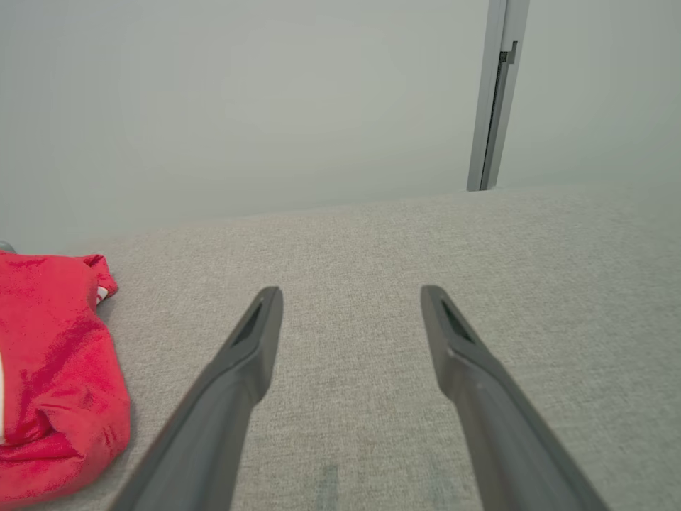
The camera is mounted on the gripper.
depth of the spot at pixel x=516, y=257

0.267 m

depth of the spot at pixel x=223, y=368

0.073 m

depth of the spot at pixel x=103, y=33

0.544 m

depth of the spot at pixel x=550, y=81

0.612 m

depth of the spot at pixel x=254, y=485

0.151 m

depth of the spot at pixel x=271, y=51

0.568 m

